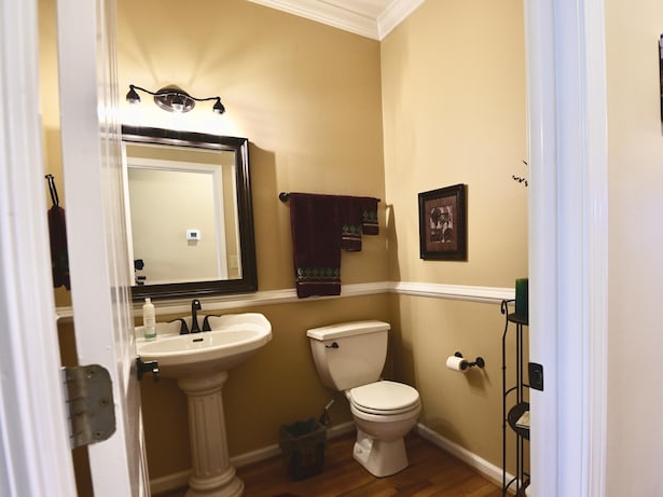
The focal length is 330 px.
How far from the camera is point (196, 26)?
1875 millimetres

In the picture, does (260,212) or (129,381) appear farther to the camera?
(260,212)

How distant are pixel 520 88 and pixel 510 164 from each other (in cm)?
35

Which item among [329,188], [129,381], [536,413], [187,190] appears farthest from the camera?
[329,188]

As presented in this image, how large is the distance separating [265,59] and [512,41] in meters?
1.39

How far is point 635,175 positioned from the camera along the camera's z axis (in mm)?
829

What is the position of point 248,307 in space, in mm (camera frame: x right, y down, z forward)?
(-505, 361, 2008)

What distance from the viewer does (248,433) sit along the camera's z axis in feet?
6.52

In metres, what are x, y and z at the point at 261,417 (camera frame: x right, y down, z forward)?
(-0.43, 1.04, 2.03)

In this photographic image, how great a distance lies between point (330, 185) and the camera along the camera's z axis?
2281 mm

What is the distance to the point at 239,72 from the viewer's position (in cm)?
200

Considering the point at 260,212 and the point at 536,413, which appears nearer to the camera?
the point at 536,413

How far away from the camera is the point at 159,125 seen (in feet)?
5.92

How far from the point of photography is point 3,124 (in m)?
0.33

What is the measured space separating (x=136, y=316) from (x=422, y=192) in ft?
5.93

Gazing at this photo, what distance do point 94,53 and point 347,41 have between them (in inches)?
91.5

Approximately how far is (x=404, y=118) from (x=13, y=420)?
7.73 ft

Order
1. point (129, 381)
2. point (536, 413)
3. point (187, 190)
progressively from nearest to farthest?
point (129, 381), point (536, 413), point (187, 190)

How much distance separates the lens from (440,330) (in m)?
2.03

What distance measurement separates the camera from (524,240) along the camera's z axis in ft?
5.11

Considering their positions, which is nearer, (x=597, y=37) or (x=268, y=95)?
(x=597, y=37)

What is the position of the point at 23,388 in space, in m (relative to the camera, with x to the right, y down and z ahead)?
(-0.31, 0.14, 0.34)

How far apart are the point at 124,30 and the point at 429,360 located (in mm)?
2546
